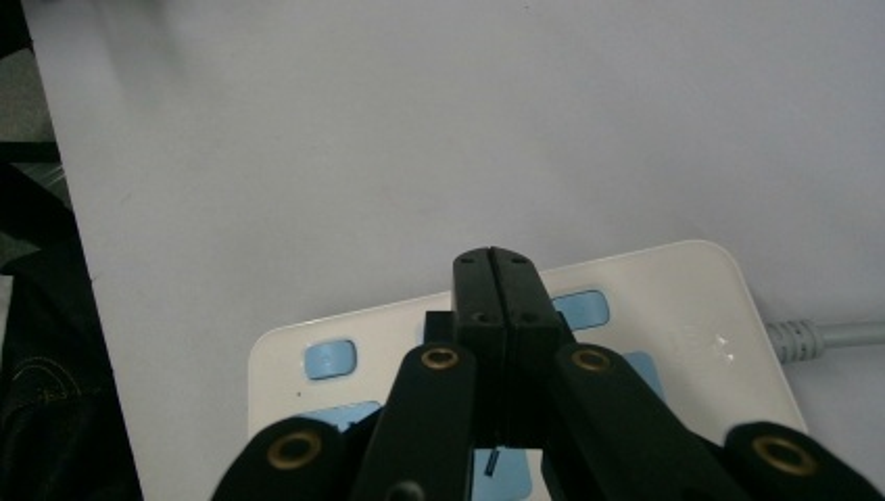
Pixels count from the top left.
**How wide is the small blue switch seen at (330, 358), so I know how far to open the claw?**
0.4 inches

**Say the depth of the small blue switch seen at (330, 358).**
6.1 inches

